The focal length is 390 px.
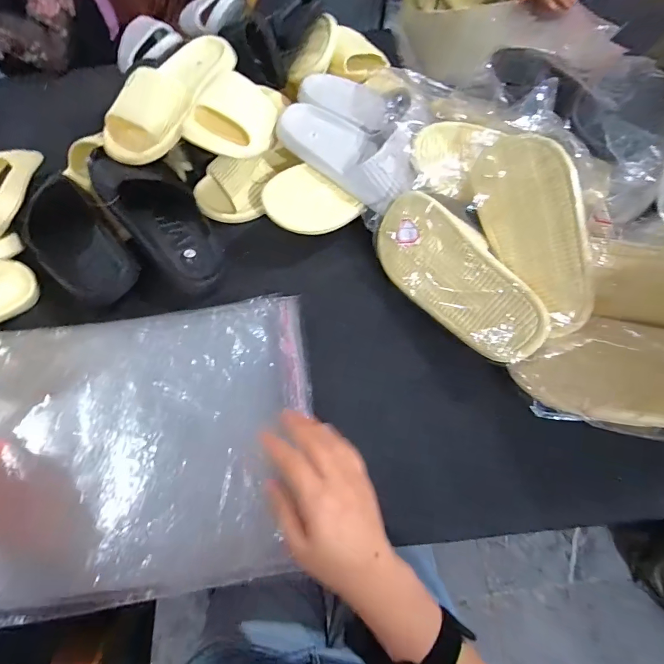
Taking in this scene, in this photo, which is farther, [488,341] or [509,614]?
[509,614]

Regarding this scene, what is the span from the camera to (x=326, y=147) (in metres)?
0.55

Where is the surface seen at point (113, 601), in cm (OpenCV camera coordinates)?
(-21.0, 25.9, 37.5)

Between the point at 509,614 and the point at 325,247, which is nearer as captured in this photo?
the point at 325,247

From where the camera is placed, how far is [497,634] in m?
0.94

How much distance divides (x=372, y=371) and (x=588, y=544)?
2.952ft

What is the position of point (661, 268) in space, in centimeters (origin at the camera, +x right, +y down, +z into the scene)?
(31.4, -6.1, 37.2)

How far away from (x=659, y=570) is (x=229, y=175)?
1.22 m

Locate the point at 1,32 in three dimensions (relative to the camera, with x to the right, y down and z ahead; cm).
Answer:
(-67.8, -61.6, 80.1)

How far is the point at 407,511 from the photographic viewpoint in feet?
1.37

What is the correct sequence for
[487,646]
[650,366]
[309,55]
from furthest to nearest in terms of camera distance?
[487,646] > [309,55] > [650,366]

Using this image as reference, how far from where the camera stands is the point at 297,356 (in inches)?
18.35

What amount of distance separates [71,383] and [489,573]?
3.490ft

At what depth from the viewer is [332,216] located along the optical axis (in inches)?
21.19

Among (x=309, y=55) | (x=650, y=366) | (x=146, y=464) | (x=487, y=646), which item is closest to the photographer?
(x=650, y=366)

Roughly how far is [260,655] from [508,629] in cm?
83.7

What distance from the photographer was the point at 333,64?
68.1 cm

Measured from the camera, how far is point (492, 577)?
101.4 centimetres

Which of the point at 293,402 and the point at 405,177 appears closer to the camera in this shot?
the point at 293,402

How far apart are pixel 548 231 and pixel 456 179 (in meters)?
0.14

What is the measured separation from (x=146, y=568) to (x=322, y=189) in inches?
19.24

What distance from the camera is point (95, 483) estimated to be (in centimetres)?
41.9

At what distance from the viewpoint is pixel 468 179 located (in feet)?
1.61
